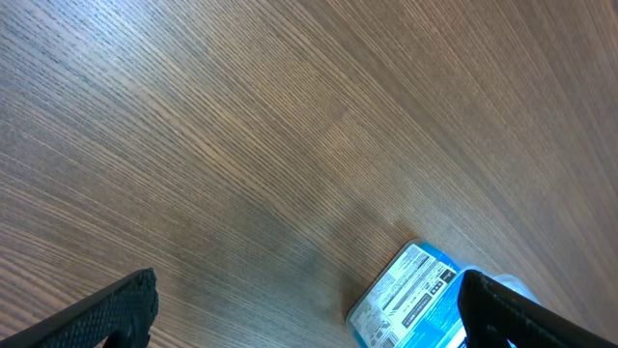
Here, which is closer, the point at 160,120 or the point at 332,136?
the point at 160,120

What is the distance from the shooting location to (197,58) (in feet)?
0.662

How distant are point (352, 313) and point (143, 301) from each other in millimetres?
238

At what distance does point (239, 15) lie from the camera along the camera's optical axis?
20.5cm

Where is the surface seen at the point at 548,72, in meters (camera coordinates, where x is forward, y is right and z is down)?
(0.310, 0.239, -0.102)

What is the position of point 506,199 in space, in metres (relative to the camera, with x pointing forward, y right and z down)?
(0.330, 0.209, 0.026)

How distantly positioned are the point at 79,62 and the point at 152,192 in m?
0.088

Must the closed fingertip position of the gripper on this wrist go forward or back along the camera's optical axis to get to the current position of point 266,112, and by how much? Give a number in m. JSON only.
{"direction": "forward", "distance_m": 0.129}

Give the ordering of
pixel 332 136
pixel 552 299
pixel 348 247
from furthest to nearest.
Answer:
pixel 552 299
pixel 348 247
pixel 332 136

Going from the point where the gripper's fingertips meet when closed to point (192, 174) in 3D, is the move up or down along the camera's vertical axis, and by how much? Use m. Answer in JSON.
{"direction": "up", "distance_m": 0.034}

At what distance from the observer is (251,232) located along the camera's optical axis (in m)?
0.241

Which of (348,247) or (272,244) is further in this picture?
(348,247)

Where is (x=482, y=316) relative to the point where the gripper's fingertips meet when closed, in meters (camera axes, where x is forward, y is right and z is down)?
(-0.013, 0.047, 0.004)

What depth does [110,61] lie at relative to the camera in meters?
0.186

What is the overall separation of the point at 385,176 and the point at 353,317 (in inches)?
5.23

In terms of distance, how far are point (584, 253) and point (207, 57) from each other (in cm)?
50.3

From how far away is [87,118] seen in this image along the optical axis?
0.189 meters

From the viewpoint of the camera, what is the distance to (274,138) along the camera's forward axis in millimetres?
231

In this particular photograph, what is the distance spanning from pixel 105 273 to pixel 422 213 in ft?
0.854

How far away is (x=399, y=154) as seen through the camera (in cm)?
27.1

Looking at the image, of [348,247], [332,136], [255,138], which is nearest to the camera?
[255,138]

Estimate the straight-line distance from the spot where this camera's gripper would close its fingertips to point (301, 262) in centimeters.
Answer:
17.1

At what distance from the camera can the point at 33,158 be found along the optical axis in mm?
184

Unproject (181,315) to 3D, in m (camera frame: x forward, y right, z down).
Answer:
(0.237, -0.098, 0.107)

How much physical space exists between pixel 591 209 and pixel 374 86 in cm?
35.0

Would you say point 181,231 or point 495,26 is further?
point 495,26

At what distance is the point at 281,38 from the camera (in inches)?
8.53
